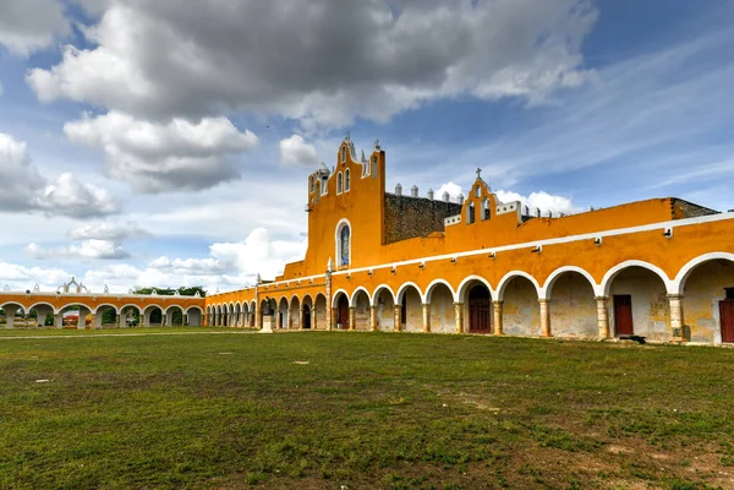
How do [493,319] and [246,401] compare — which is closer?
[246,401]

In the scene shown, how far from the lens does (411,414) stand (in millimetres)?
5211

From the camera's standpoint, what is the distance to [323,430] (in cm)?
461

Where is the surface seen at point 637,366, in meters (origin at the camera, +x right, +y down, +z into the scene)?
(4.76, 2.14, 8.88)

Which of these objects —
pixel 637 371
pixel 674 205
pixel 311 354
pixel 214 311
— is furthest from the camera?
pixel 214 311

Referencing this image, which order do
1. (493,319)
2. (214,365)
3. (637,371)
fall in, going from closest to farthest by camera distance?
(637,371) → (214,365) → (493,319)

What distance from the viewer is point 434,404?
572 cm

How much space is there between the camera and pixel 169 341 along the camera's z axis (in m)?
18.9

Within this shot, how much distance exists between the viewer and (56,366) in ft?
32.4

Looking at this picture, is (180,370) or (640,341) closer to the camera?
(180,370)

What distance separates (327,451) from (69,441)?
86.7 inches

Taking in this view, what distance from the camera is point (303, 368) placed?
30.0 ft

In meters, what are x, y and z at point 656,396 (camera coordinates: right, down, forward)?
(3.54, 1.85, 6.18)

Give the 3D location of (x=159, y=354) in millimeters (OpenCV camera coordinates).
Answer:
(-5149, 2719, 12539)

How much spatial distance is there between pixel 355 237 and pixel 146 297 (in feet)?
114

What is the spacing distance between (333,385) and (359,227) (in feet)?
79.0

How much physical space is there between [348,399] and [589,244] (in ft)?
40.2

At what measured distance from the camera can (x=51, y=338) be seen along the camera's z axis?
21953mm

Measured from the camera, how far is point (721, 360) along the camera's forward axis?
368 inches

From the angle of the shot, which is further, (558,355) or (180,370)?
(558,355)

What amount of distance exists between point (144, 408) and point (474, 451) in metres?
3.65

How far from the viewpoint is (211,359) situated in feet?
36.2

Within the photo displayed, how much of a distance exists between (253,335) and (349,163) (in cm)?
1363
